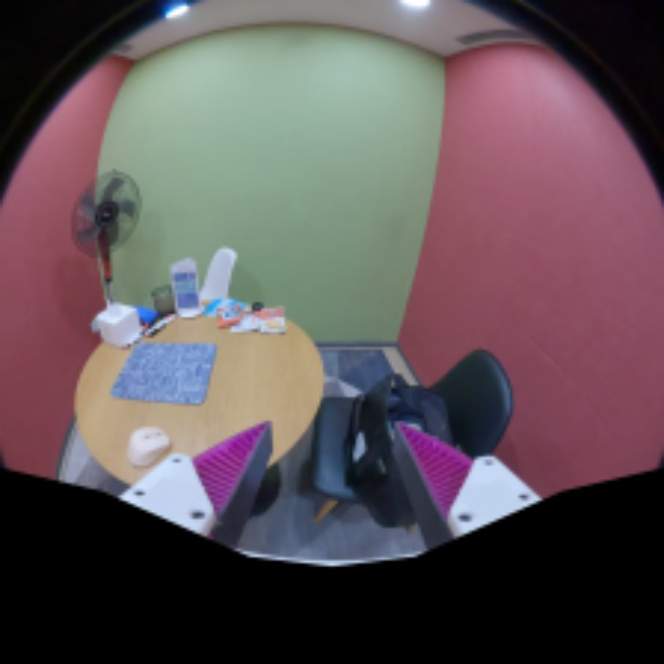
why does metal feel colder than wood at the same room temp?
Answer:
Metal conducts heat away from your skin faster than wood does.
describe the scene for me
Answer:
A small room with a green back wall and reddish-pink side walls, seen through a fisheye lens with two gripper fingers at the bottom. A wooden table holds a patterned mat, a mouse and assorted small items, with a fan standing behind it. A dark chair with a black bag on it is to the right of the table.
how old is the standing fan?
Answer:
I can't tell the fan's age from a photo.
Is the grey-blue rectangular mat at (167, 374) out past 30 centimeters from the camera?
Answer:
yes
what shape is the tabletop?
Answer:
The tabletop is round.
